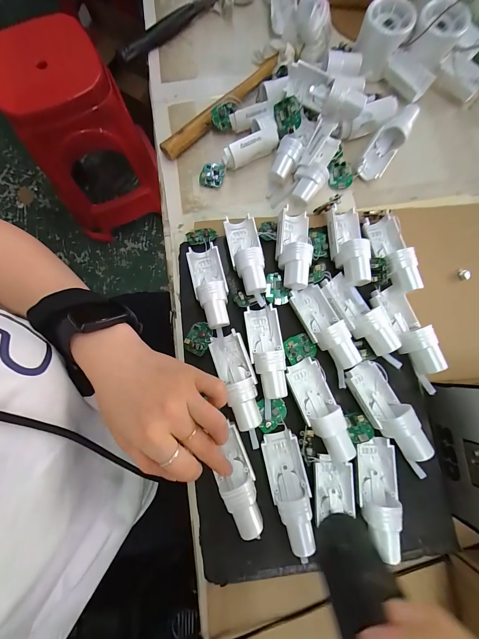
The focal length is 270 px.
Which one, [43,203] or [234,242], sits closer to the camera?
[234,242]

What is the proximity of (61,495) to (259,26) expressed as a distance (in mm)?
607

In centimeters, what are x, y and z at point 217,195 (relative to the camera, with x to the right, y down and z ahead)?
(-2.8, -15.6, 34.1)

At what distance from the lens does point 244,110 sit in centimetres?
32.8

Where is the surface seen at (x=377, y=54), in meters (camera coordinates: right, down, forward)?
(0.173, -0.333, 0.339)

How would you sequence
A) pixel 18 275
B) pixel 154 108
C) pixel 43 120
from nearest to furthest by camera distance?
pixel 18 275
pixel 154 108
pixel 43 120

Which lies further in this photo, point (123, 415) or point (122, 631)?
point (122, 631)

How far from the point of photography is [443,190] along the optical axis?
34.1cm

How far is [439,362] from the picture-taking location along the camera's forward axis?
9.88 inches

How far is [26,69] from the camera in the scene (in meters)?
0.680

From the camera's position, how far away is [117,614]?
1.354 feet

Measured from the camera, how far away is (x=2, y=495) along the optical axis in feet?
0.534

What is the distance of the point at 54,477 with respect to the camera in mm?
190

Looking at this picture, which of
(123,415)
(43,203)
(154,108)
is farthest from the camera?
(43,203)

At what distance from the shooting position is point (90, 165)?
1178 millimetres

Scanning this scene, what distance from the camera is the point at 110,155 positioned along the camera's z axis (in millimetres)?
1109

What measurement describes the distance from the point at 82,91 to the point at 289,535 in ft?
3.117

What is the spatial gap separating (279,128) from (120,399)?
1.126 ft

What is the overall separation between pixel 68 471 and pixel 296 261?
259 millimetres

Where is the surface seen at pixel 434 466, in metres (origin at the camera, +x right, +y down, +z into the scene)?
(0.196, 0.148, 0.271)

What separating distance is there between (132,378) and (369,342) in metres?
0.219

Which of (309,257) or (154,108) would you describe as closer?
(309,257)

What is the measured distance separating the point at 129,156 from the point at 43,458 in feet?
2.858
